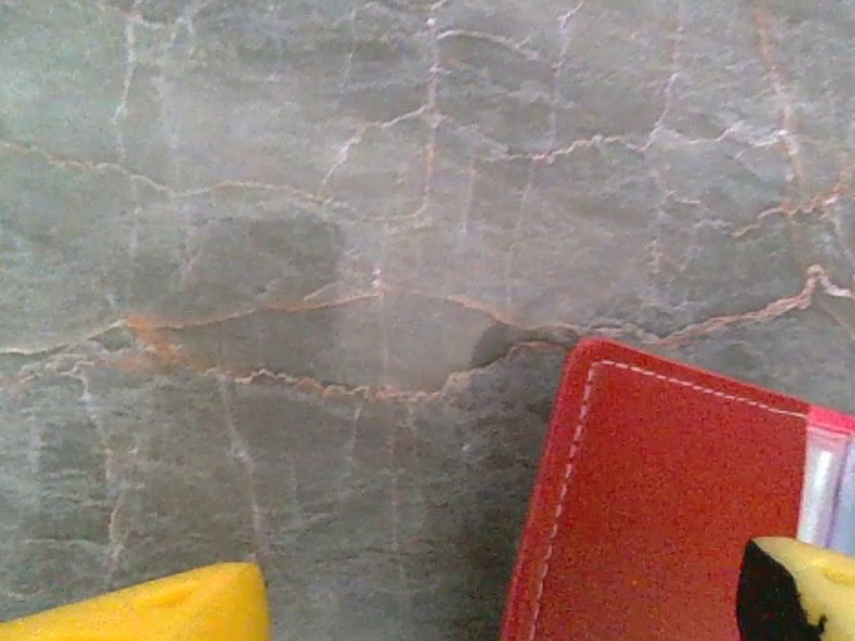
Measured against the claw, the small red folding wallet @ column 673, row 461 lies right.
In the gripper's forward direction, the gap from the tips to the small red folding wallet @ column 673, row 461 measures 1.6 inches.
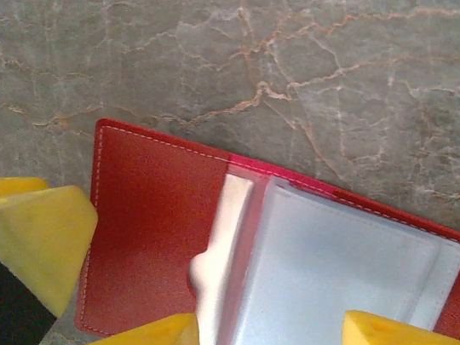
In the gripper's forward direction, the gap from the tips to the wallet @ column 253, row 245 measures 1.5 inches.
